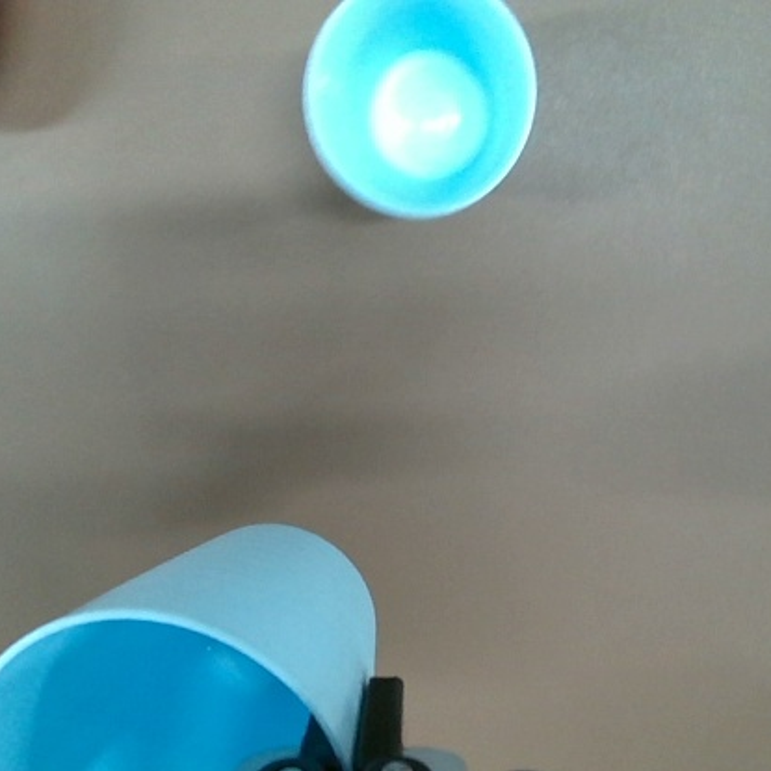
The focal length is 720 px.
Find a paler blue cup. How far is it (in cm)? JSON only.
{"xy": [418, 88], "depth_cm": 31.0}
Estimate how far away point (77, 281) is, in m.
0.353
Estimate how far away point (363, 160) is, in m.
0.307
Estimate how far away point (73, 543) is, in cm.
40.4
